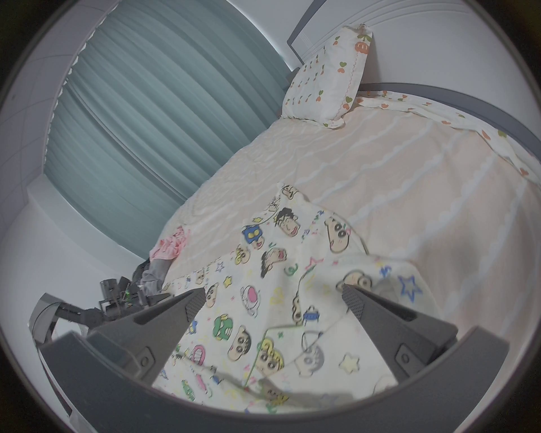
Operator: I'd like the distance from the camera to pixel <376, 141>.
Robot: Approximately 25.1 cm.
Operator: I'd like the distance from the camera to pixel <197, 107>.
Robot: Approximately 104.0 cm.
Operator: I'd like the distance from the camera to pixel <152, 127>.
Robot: Approximately 102.6 cm.
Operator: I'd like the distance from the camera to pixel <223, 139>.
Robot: Approximately 127.3 cm.
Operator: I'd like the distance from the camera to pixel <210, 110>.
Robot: Approximately 108.5 cm.
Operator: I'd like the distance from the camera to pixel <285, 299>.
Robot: Approximately 17.7 cm.
